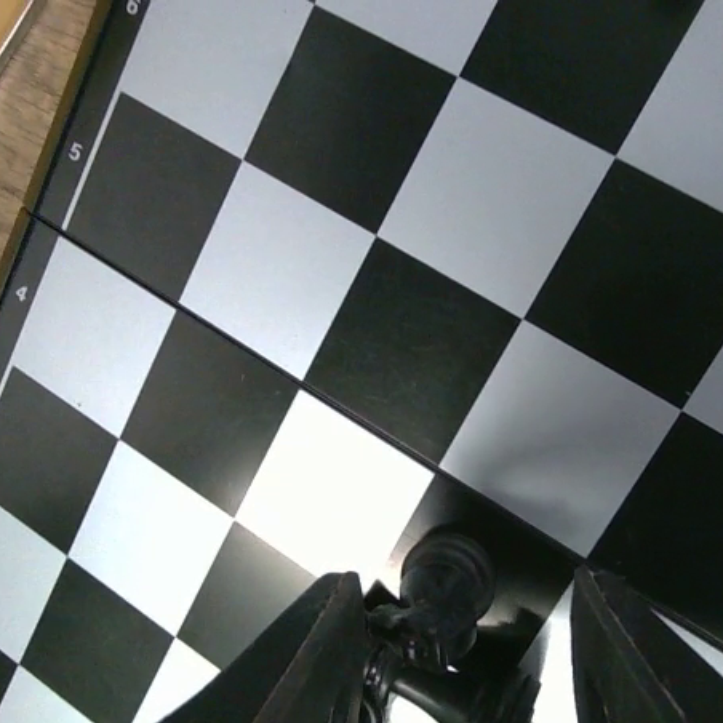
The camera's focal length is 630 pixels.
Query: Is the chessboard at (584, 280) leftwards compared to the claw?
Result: no
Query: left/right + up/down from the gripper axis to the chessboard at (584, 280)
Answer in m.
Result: 0.02 metres to the right, 0.04 metres up
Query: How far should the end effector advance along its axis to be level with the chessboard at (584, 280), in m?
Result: about 0.03 metres
